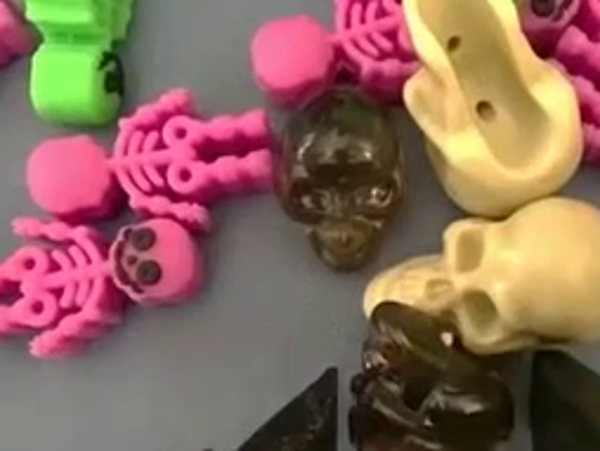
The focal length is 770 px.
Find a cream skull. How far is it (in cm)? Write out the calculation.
Pixel: (513, 275)
Endpoints: (489, 220), (505, 352)
Size in the image = sqrt((505 - 489)^2 + (352 - 220)^2) = 133 px
Physical size ≈ 1.7 cm
Distance from the camera = focal length * physical size / size in the image = 770 * 1.7 / 133 = 9.8 cm
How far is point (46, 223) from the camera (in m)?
0.10
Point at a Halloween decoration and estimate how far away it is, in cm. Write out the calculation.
Pixel: (289, 133)
Endpoints: (336, 83), (342, 270)
Size in the image = sqrt((342 - 336)^2 + (270 - 83)^2) = 187 px
Physical size ≈ 2.6 cm
Distance from the camera = focal length * physical size / size in the image = 770 * 2.6 / 187 = 10.7 cm
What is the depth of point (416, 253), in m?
0.11
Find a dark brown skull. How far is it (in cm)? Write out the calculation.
Pixel: (426, 414)
Endpoints: (357, 375), (513, 422)
Size in the image = sqrt((513 - 357)^2 + (422 - 375)^2) = 163 px
Physical size ≈ 2.1 cm
Distance from the camera = focal length * physical size / size in the image = 770 * 2.1 / 163 = 9.9 cm
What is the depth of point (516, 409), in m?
0.11
